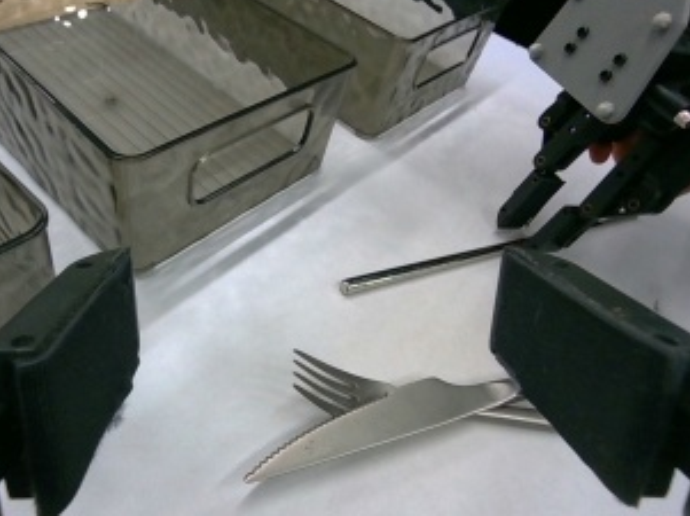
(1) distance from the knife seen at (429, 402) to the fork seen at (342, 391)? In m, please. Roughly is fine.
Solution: 0.04 m
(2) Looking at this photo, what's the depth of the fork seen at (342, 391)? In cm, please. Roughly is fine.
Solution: 22 cm
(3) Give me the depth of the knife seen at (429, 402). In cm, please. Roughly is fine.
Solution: 22 cm
